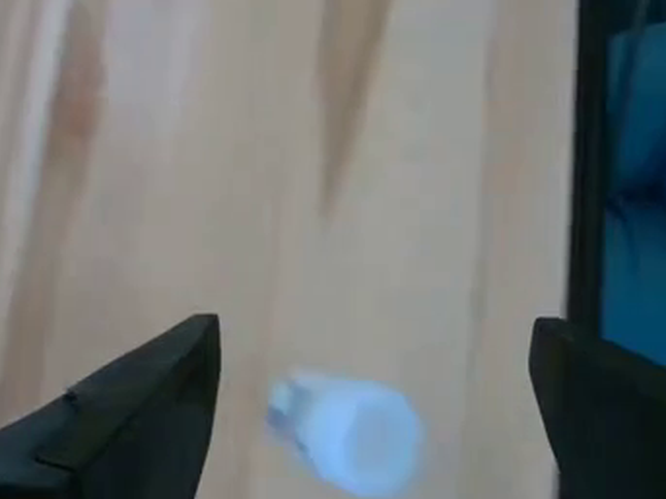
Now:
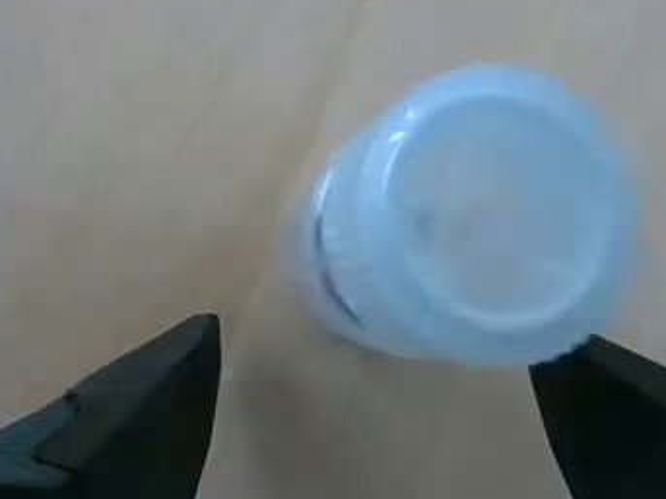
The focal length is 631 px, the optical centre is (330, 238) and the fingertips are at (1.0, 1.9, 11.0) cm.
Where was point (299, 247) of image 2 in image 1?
[280, 428]
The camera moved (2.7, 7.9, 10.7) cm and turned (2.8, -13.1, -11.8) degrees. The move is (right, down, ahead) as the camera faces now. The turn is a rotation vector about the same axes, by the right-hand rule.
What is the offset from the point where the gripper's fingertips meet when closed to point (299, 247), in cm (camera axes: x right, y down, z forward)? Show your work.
Match in image 1: (280, 428)
Lens distortion: small
Without the rotation = (280, 428) rotated by (-2.8, 13.1, 11.8) degrees = (382, 463)
Disparity in y = 463 − 247 = 216 px
Pixels from centre = 463 − 238 = 225 px
Depth = (focal length × move down − pixels from centre × move ahead) ÷ disparity = (631 × 7.9 − 225 × 10.7) ÷ 216 = (4984.9 − 2407.5) ÷ 216 = 2577.4 ÷ 216 = 11.9 cm
Right of the camera = (x − centre x) × depth ÷ focal length = (299 − 330) × 11.9 ÷ 631 = -0.6 cm
Down from the camera = (y − centre y) × depth ÷ focal length = (247 − 238) × 11.9 ÷ 631 = 0.2 cm
From the fingertips = (right, down, depth) − fingertips = (-0.6, 0.2, 11.9) − (1.0, 1.9, 11.0) = (-1.6, -1.7, 0.9) cm
Is that point where the fingertips would close? maybe
